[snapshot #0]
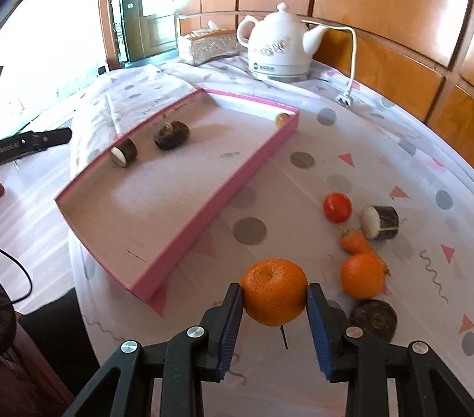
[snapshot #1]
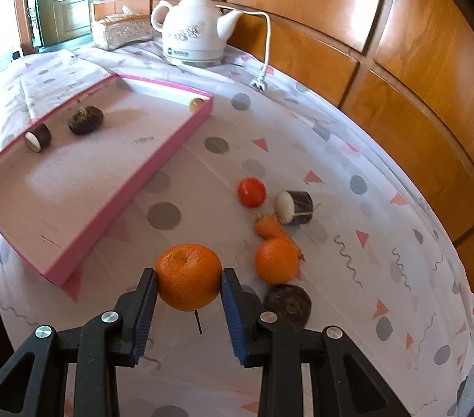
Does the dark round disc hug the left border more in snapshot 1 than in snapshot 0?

yes

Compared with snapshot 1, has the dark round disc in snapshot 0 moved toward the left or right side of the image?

right

